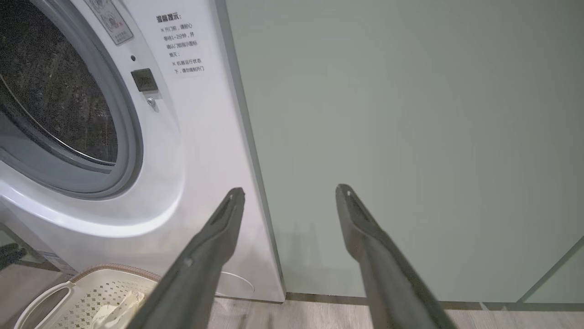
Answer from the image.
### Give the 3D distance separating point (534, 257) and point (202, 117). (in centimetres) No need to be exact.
47

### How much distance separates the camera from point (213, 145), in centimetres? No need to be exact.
24

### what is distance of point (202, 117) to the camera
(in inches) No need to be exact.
9

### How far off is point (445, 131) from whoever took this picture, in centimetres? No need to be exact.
20

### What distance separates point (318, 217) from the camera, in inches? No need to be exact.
11

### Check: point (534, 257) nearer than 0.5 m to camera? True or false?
true

